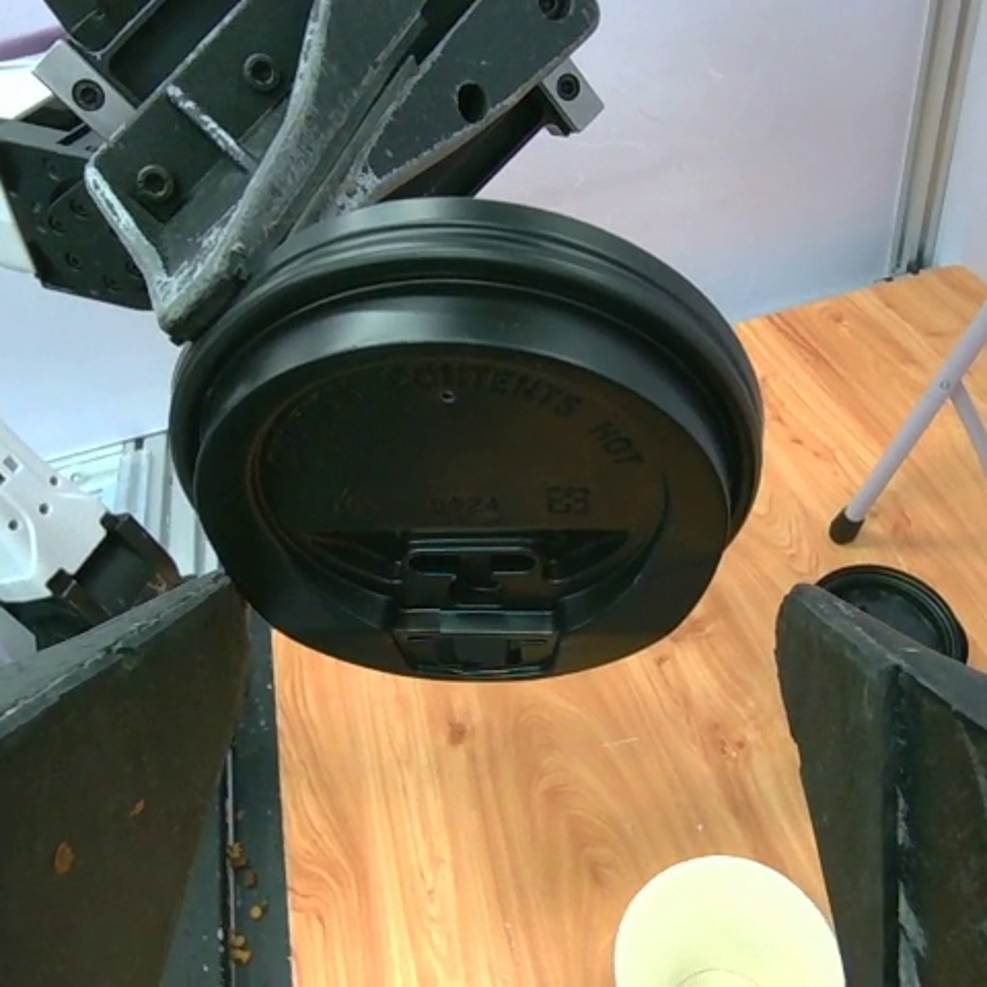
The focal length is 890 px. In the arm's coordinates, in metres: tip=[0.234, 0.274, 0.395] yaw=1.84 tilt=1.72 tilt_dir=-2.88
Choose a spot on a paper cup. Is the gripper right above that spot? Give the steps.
Paper cup: at (720, 924)
Spot straight below the gripper: (511, 595)
Error right in the image ~ 0.053 m
Error up in the image ~ 0.060 m, ignoring height (the point only appears below the landing spot because of the viewpoint)
Image right, in the arm's axes = (cos(yaw), sin(yaw)) = (cos(1.84), sin(1.84)) = (-0.266, 0.964)
Image up, in the arm's axes = (-sin(yaw), cos(yaw)) = (-0.964, -0.266)
Move = error right * image right + error up * image up = 0.053 * (-0.266, 0.964) + 0.060 * (-0.964, -0.266) = (-0.072, 0.035) m
New position = tip + move = (0.234, 0.274) + (-0.072, 0.035) = (0.162, 0.309) m
Distance to move = sqrt((-0.072)**2 + 0.035**2) = 0.080 m
Lined up (within 0.02 m)? 0.080 >= 0.02, so no
